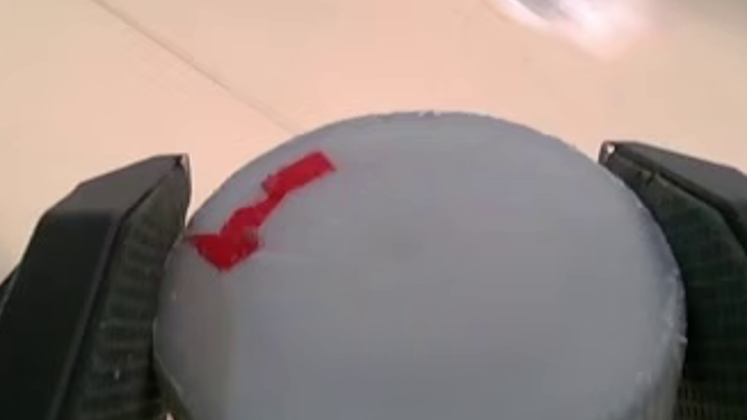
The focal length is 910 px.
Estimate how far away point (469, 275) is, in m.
0.08
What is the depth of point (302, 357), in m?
0.07
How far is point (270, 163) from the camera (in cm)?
9.6
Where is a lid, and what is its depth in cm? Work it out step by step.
Pixel: (423, 327)
Opposite edges: (156, 341), (684, 341)
Size in the image = 684 − 156 = 528 px
Real size ≈ 4.5 cm
Distance = focal length × real size ÷ size in the image = 910 × 4.5 ÷ 528 = 7.8 cm
